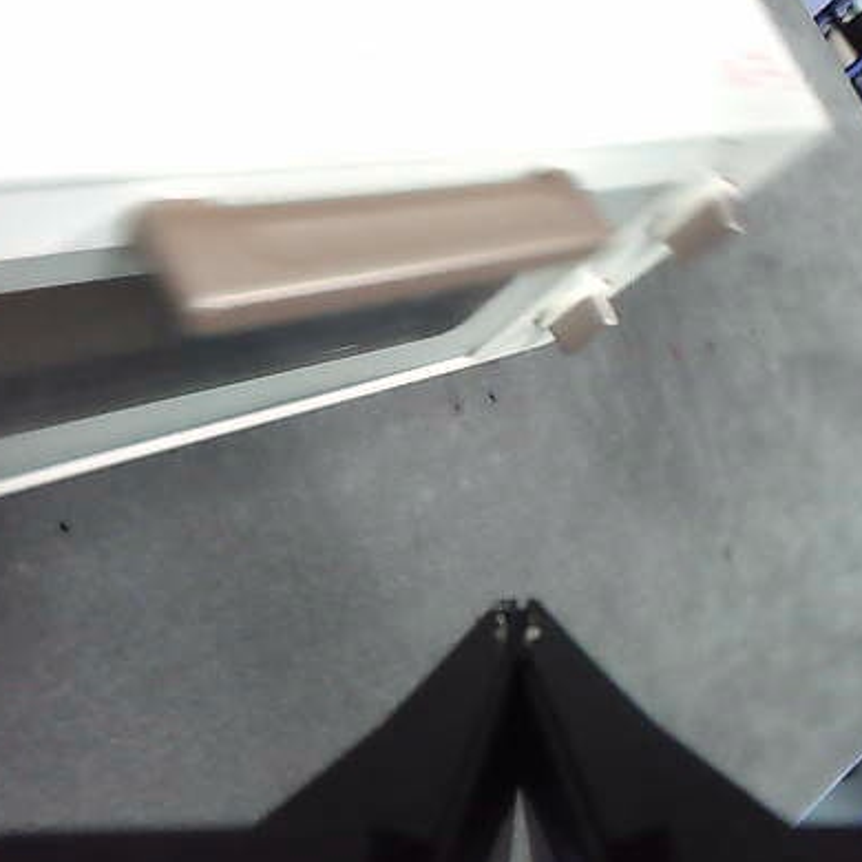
> Tell me whether the oven seen at (237,34) sits left of the fingers.
Yes.
> What's the along-axis gap between the gripper tips and the oven seen at (237,34)?
Roughly 12.5 centimetres.
